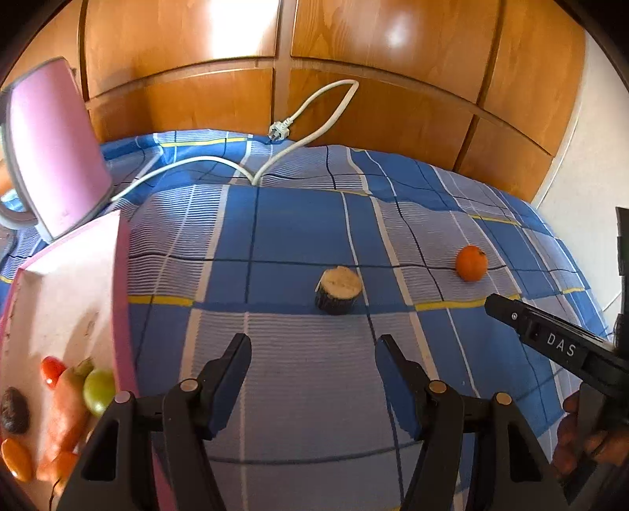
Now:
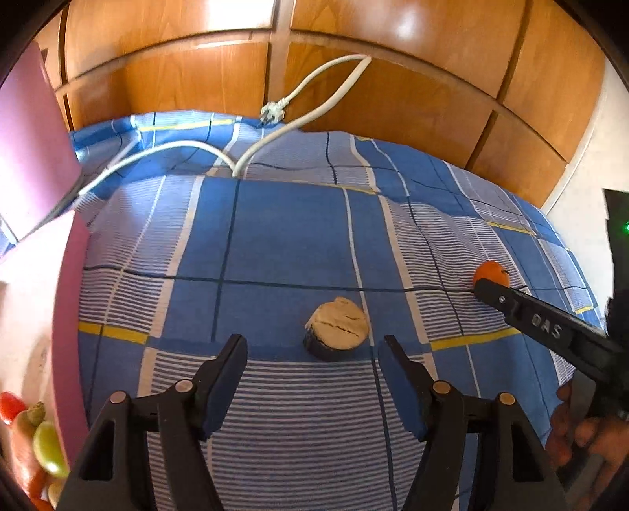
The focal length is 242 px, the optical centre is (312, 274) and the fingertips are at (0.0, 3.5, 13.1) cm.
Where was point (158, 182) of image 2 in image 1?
[189, 189]
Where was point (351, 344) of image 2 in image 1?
[349, 294]
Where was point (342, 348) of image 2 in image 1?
[342, 298]
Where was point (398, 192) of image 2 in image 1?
[387, 194]
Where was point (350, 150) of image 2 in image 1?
[347, 161]
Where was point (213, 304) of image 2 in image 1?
[245, 277]
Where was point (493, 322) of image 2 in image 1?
[471, 293]
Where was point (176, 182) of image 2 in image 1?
[206, 189]
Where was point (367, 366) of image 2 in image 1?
[363, 318]
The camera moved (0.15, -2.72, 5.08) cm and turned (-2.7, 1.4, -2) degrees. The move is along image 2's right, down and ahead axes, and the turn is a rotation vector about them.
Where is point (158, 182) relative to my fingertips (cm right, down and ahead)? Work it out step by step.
In image 1: (189, 189)
Lens distortion: too large to triangulate
Depth by eye: about 18.6 cm
Right of the camera: about -14.8 cm
Down from the camera: about -8.8 cm
From the fingertips = (right, down, depth) - fingertips = (-14.8, -8.8, 18.6) - (0.0, 3.5, 13.1) = (-14.8, -12.3, 5.5) cm
Between the fingers? no
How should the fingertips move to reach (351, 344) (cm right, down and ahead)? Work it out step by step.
In image 1: (349, 294)
Lens distortion: small
With the camera's turn undone = (349, 294) rotated by (2.7, -1.4, 2) degrees = (342, 284)
Disparity in y = 284 - 344 = -60 px
Pixels from centre = 284 - 274 = 10 px
Depth = (focal length * move down - pixels from centre * move ahead) / disparity = (242 * (-2.72) - 10 * 5.08) / (-60) = (-658.24 - 50.8) / (-60) = -709.04 / (-60) = 11.8 cm
Right of the camera: about 2.0 cm
Down from the camera: about 3.6 cm
From the fingertips = (right, down, depth) - fingertips = (2.0, 3.6, 11.8) - (0.0, 3.5, 13.1) = (2.0, 0.1, -1.3) cm
Between the fingers? yes
